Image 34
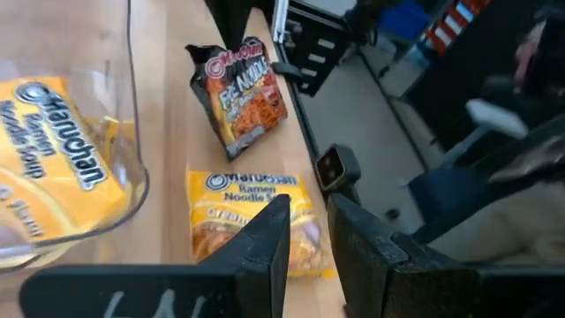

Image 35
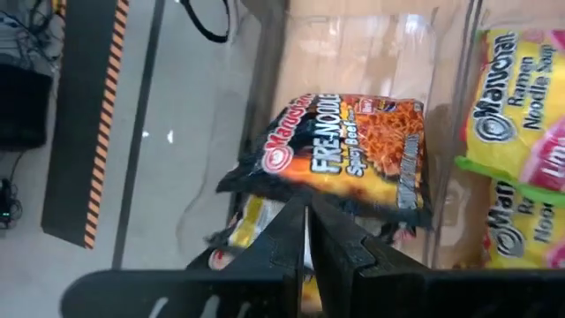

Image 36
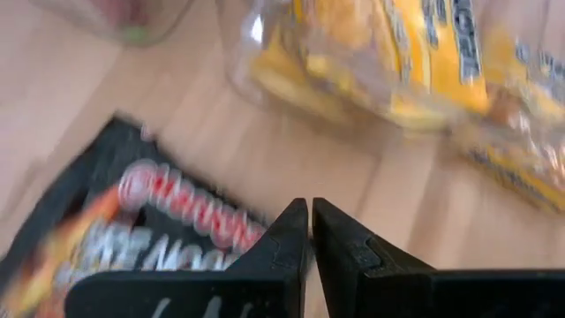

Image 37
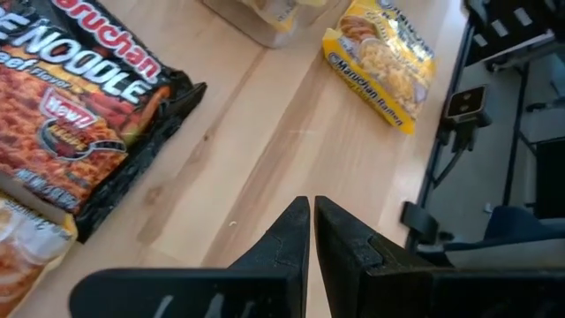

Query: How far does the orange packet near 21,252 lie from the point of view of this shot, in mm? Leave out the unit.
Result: 135
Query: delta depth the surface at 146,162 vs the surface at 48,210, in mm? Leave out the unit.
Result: 39
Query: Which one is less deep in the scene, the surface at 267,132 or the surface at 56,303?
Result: surface at 56,303
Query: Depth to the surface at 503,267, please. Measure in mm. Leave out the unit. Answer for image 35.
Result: 185
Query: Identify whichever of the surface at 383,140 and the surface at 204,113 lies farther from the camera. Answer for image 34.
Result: surface at 383,140
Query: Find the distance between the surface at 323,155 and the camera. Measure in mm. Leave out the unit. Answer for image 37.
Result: 267
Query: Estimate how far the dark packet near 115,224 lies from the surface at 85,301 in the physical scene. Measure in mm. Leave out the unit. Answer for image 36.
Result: 123
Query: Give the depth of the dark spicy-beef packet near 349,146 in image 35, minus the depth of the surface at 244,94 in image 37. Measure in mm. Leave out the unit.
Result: -51
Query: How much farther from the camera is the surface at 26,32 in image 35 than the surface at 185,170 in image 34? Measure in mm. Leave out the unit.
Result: 1765
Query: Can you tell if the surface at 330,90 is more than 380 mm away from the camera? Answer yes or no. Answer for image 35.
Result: no
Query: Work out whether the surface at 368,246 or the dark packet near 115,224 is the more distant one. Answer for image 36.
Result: dark packet near 115,224
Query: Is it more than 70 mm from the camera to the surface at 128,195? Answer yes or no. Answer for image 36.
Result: yes
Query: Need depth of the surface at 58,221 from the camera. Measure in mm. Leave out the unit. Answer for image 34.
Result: 158
